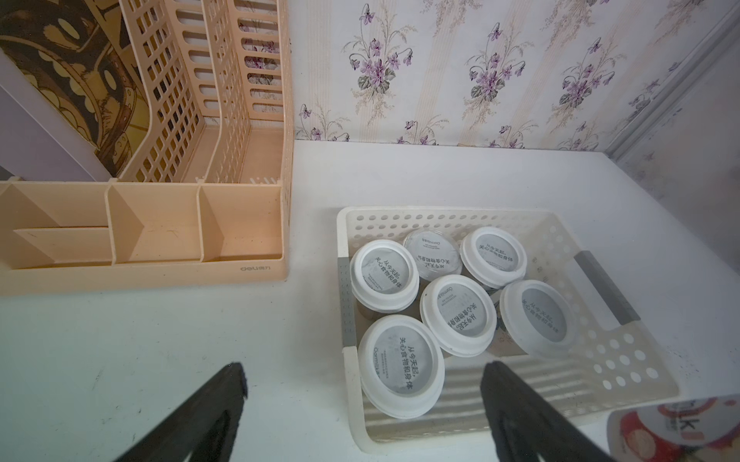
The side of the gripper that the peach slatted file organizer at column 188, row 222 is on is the left.
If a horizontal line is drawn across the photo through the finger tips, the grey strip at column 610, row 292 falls above it.
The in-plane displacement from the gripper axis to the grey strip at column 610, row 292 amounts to 26.1 cm right and 9.5 cm down.
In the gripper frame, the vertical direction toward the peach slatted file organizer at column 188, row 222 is down.
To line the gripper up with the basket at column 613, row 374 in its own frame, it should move 25.9 cm right and 16.3 cm down.
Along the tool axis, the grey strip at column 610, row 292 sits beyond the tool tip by 15.4 cm.
